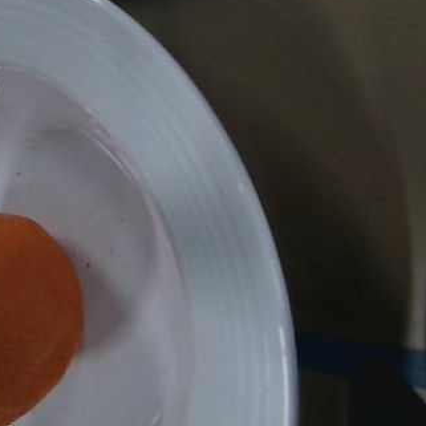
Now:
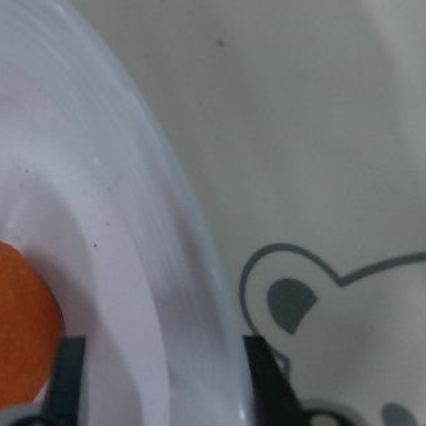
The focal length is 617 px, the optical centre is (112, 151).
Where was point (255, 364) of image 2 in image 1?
on the gripper
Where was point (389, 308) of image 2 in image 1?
out of view
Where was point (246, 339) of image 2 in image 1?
on the gripper
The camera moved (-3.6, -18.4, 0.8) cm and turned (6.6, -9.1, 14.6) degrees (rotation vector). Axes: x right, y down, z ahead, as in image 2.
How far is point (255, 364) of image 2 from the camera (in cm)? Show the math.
Match in image 1: it moves with the camera, so can't triangulate
Depth ≈ 13.9 cm
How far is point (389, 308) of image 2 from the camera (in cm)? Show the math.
Match in image 1: out of view, so can't triangulate
Depth ≈ 15.0 cm
